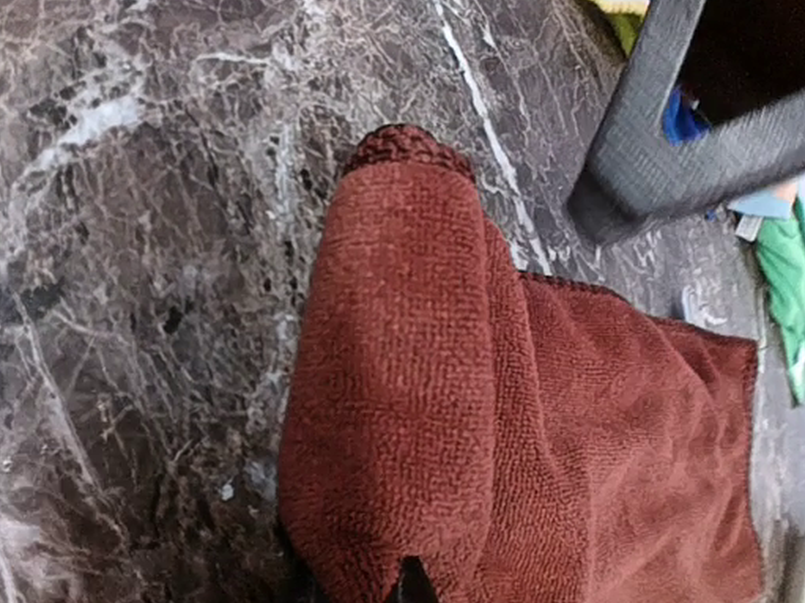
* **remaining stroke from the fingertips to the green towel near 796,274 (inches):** 10
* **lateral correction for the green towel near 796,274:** right
